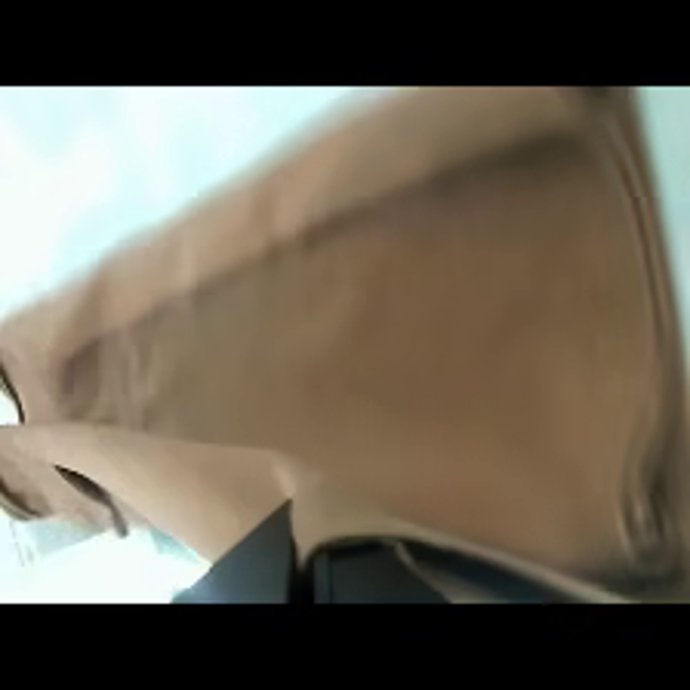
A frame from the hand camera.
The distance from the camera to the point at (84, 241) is 487mm.
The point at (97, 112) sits 420mm from the camera.
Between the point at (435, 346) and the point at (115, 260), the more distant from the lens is the point at (115, 260).
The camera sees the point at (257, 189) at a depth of 323mm.
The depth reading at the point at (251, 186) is 326mm.
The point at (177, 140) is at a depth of 361mm.
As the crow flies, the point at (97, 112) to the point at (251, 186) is 152mm.
